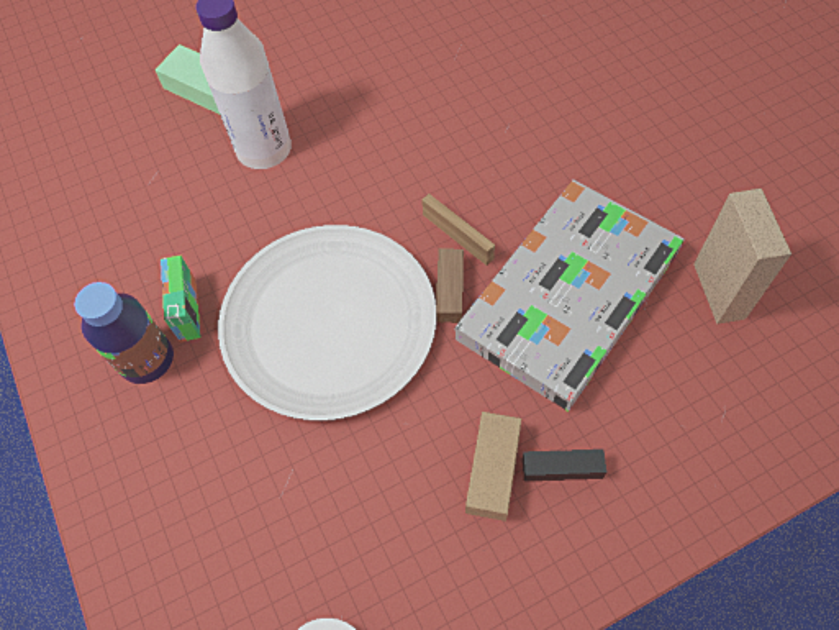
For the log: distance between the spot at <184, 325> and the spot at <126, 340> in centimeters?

6.2 cm

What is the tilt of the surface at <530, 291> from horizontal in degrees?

0°

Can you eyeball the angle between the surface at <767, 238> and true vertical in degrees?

90°

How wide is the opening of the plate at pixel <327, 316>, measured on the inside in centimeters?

17.6 cm

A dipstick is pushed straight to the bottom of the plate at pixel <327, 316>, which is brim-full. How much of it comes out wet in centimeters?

1.0 cm

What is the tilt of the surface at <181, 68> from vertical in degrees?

90°

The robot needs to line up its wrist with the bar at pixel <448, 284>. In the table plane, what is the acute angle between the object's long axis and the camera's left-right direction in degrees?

88°

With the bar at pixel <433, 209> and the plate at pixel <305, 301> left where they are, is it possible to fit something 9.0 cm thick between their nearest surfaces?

no

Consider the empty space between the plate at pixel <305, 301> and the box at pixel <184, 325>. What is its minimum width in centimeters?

1.9 cm

